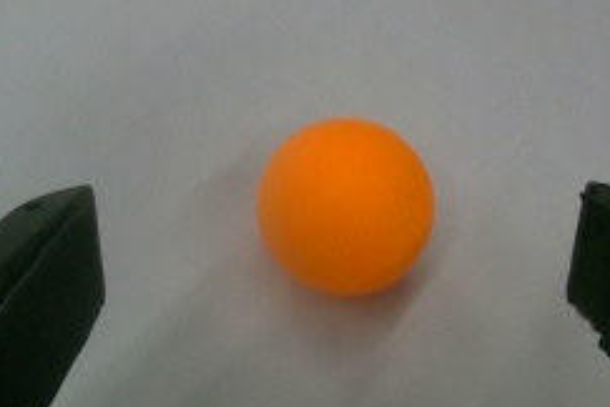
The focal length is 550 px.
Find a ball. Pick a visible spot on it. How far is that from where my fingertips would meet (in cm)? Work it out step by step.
Where the fingertips would meet: at (327, 212), depth: about 11.4 cm
Ball: at (347, 204), depth: about 11.0 cm
Ahead = object depth - fingertip depth = 11.0 - 11.4 = -0.4 cm
Right of the fingertips: about 0.4 cm
Down from the fingertips: about -0.2 cm
Straight-line distance = sqrt(ahead^2 + right^2 + down^2) = sqrt((-0.4)^2 + 0.4^2 + (-0.2)^2) = 0.6 cm
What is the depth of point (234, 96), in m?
0.168
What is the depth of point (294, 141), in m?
0.119
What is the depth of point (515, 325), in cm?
13.5
